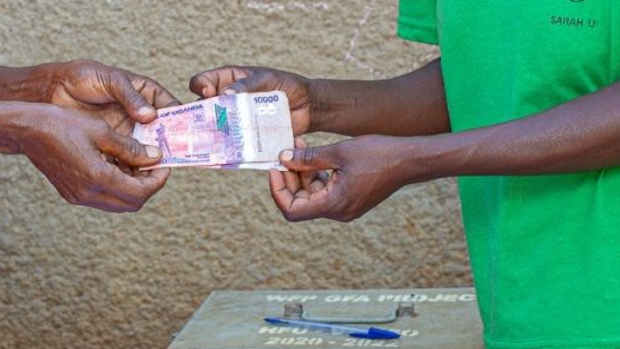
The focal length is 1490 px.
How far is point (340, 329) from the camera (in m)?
3.09
